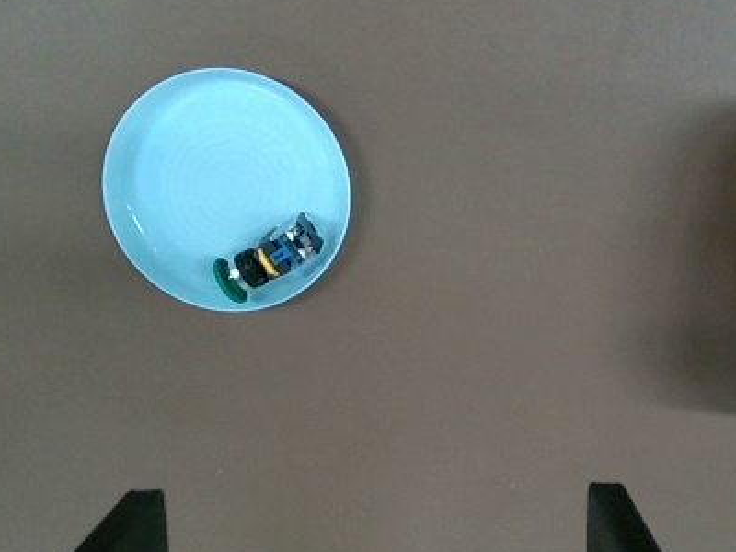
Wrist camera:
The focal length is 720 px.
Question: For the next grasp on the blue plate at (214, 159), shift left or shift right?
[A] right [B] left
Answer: B

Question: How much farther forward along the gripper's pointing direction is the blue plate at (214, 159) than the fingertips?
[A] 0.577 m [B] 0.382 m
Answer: B

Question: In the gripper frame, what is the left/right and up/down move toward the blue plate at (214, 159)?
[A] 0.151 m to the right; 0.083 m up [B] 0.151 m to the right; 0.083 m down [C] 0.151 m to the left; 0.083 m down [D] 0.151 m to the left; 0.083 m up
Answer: D

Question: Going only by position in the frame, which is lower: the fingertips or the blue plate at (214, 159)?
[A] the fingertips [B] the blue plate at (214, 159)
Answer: A

